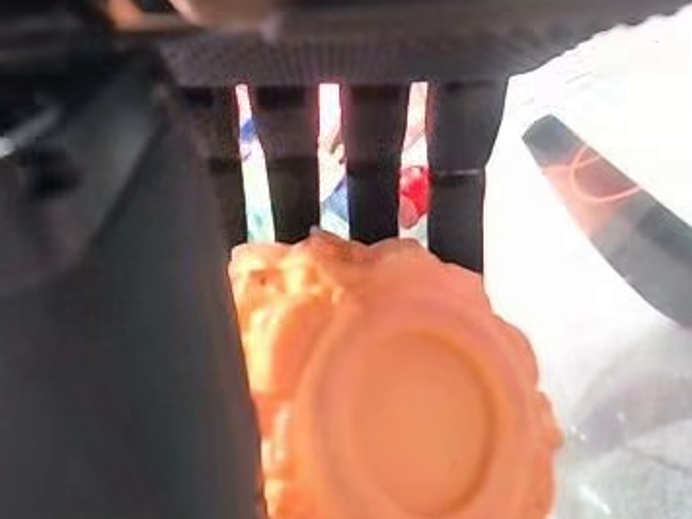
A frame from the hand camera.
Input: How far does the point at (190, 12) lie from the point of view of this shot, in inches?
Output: Roughly 2.5 inches.
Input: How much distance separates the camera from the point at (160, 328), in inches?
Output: Roughly 2.7 inches.
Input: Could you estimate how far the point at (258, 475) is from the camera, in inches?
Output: The point at (258, 475) sits about 3.3 inches away.
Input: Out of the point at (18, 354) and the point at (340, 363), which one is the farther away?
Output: My answer is the point at (340, 363).
